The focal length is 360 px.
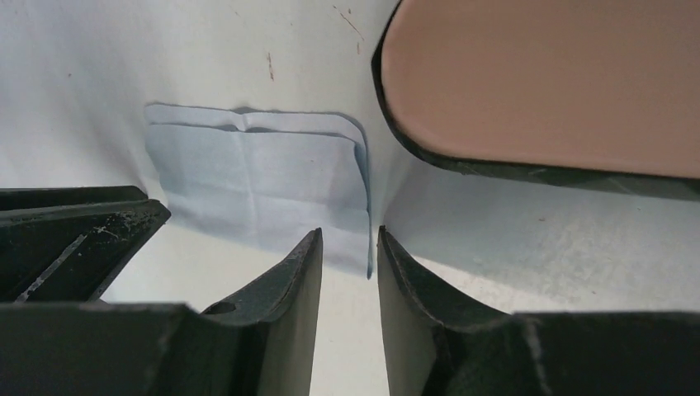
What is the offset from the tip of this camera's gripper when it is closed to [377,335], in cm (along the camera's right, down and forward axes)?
(1.4, 5.2, 2.9)

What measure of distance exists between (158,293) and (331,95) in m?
0.23

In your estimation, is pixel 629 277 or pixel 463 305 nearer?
pixel 463 305

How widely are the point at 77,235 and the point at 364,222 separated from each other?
0.439 feet

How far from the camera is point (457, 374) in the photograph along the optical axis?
5.0 cm

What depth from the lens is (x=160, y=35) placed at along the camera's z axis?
0.16 meters

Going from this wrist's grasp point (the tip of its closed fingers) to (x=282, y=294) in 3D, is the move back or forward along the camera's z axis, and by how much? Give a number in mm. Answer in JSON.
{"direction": "back", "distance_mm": 68}

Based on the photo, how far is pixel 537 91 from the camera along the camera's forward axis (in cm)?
10.1

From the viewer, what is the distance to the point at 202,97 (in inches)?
6.56

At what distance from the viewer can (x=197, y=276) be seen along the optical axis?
0.24 metres

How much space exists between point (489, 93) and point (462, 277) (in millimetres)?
72

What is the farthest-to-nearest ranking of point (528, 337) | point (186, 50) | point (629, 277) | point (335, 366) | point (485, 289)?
1. point (335, 366)
2. point (186, 50)
3. point (485, 289)
4. point (629, 277)
5. point (528, 337)

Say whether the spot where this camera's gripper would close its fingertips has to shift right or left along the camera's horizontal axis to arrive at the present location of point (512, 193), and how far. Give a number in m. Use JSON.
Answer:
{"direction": "right", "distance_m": 0.055}

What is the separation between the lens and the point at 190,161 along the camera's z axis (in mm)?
189

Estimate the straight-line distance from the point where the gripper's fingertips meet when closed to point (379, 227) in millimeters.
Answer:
13

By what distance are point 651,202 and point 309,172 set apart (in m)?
0.12

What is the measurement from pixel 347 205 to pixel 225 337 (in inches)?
4.45

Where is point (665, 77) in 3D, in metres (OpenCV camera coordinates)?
(0.079, -0.030, 0.089)

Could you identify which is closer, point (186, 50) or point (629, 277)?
point (629, 277)

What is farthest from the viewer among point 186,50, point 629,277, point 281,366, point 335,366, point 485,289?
point 335,366

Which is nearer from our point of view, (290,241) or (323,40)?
(323,40)

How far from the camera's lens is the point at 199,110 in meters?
0.17

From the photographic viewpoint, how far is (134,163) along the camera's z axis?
215mm

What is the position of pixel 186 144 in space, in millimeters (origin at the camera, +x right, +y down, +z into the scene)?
(-87, -28, 185)

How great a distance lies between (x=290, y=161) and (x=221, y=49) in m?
0.06

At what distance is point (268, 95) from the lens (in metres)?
0.15

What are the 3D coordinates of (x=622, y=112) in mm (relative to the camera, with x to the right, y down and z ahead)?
(73, -23, 95)
